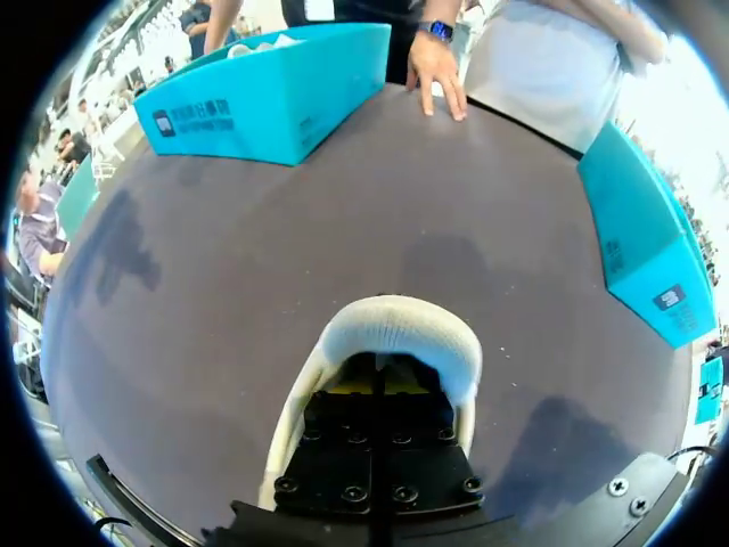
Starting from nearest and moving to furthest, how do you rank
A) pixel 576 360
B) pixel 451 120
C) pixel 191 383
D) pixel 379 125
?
pixel 191 383, pixel 576 360, pixel 379 125, pixel 451 120

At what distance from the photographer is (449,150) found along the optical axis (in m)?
0.27

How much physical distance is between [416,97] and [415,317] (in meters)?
0.43

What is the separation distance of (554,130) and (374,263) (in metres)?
0.51

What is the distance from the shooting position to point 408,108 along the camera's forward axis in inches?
12.35

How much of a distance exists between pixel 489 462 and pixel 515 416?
43 millimetres

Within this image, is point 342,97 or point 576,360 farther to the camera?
point 342,97

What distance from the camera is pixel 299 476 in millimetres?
48

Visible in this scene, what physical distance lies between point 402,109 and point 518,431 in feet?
1.42

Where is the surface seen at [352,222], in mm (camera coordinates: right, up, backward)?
(-25, 51, -207)

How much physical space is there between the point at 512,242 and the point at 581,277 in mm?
108

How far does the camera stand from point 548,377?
161 mm

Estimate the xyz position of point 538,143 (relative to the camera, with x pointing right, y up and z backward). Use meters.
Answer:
(0.302, 0.262, -0.329)

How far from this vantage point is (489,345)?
0.17m

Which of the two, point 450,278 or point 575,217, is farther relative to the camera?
point 575,217

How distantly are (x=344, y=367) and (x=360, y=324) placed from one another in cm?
2.5

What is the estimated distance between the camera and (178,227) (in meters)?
0.19

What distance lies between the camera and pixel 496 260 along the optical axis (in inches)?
8.04

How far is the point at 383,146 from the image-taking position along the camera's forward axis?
0.850 ft

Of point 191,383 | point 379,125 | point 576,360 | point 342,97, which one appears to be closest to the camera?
point 191,383

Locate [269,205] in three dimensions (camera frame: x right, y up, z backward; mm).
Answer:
(-109, 73, -210)

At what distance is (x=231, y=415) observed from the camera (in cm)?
13.2
